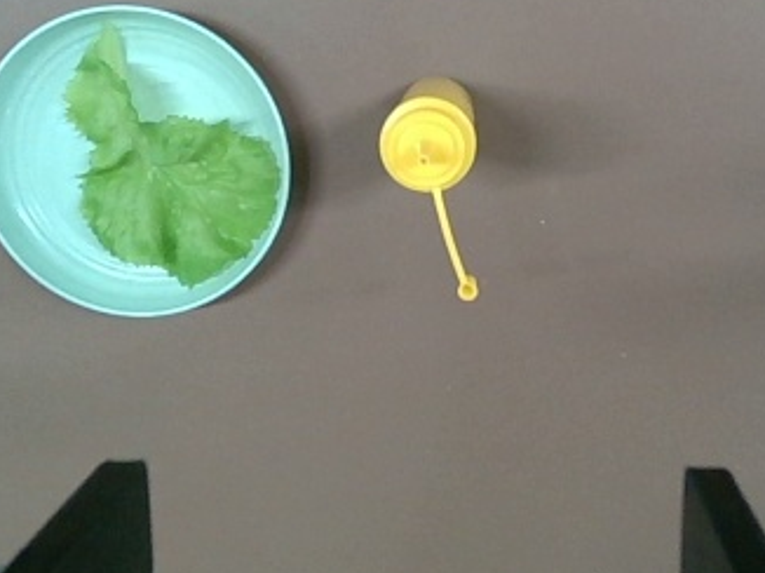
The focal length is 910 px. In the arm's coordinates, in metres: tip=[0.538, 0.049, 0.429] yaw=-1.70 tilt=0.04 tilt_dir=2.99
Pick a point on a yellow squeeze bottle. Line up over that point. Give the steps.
Yellow squeeze bottle: pixel (428, 139)
Going straight down, the gripper lands at: (457, 187)
Offset right in the picture ≈ -0.013 m
Offset up in the picture ≈ 0.024 m
Picture right, in the arm's axes = (cos(yaw), sin(yaw)) = (cos(-1.70), sin(-1.70)) = (-0.129, -0.992)
Picture up, in the arm's axes = (-sin(yaw), cos(yaw)) = (0.992, -0.129)
Move = offset right * picture right + offset up * picture up = -0.013 * (-0.129, -0.992) + 0.024 * (0.992, -0.129) = (0.025, 0.010) m
Goal = tip + move = (0.538, 0.049) + (0.025, 0.010) = (0.563, 0.059) m
Distance to move = sqrt(0.025^2 + 0.010^2) = 0.027 m
Lined up before the move (within 0.02 m)? 0.027 >= 0.02, so no
